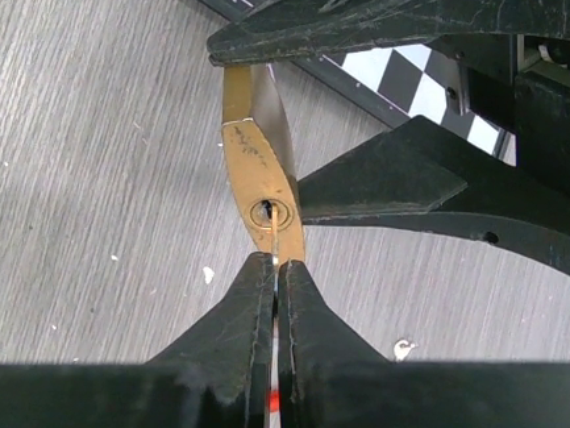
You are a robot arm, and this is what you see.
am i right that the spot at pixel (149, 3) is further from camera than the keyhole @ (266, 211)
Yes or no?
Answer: yes
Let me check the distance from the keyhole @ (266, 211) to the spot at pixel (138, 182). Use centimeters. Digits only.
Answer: 17.6
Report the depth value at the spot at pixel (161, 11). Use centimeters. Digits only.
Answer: 32.9
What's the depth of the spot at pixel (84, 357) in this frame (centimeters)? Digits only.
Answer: 32.8
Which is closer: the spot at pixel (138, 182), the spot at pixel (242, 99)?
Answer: spot at pixel (242, 99)
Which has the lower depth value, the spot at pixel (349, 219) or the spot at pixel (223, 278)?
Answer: spot at pixel (349, 219)
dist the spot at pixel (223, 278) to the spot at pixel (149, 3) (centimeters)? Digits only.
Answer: 17.5
